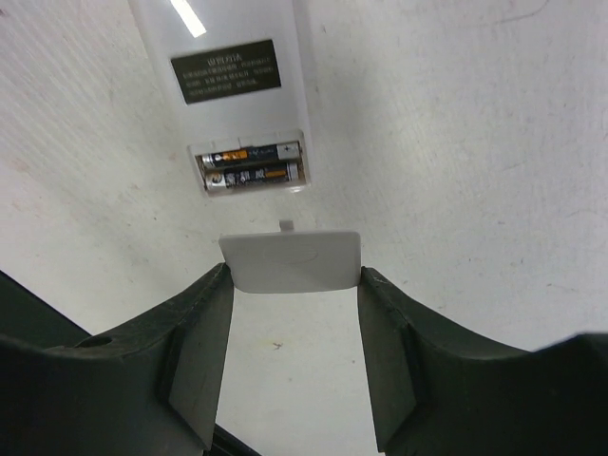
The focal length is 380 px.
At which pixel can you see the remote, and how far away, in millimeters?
(237,114), 144 millimeters

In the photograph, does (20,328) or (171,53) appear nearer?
(171,53)

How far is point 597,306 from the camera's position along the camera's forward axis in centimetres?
25.3

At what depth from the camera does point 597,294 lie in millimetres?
246

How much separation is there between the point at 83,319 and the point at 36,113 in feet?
0.464

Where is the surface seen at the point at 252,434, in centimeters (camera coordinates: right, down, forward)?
(-4.8, 19.9, 35.5)

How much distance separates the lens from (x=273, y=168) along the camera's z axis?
0.163m

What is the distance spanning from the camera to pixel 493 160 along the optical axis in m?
0.181

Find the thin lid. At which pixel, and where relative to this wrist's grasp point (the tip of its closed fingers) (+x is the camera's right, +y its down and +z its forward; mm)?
[292, 258], offset (-1, -7, -10)

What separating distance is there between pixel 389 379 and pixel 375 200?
0.112m

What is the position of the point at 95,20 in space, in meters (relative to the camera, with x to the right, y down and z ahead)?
(-0.077, -0.077, 0.138)

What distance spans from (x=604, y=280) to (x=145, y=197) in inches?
11.09

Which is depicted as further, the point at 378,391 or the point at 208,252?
the point at 208,252

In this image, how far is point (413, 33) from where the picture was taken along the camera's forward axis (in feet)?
0.475

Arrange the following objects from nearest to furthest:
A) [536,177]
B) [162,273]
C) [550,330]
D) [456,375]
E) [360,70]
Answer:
[456,375]
[360,70]
[536,177]
[162,273]
[550,330]

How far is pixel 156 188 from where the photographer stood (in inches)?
7.25

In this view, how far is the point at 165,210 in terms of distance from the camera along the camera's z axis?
0.631 feet

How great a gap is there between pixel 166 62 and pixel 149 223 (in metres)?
0.093

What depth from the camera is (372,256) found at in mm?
218
